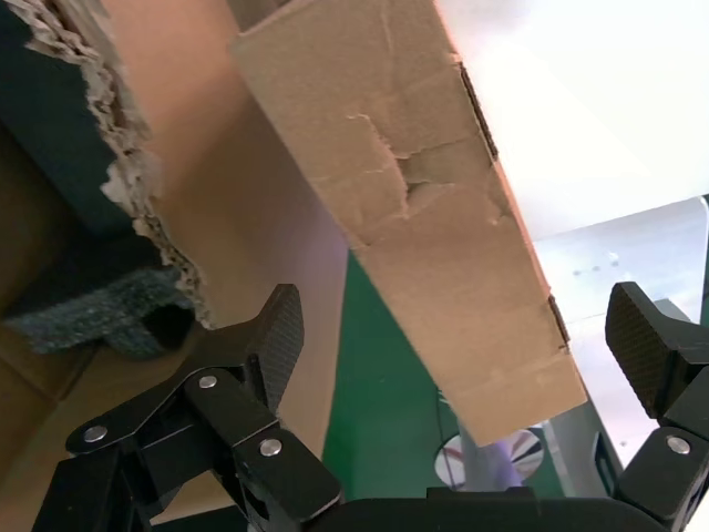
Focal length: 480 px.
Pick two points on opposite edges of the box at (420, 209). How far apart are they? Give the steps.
Physical span: about 5.1 cm
Edges: (350, 246), (499, 169)
Apparent span = sqrt((499 - 350)^2 + (246 - 169)^2) = 168 px
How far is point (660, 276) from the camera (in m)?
1.054
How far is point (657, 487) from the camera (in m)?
0.076
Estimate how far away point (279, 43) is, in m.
0.118
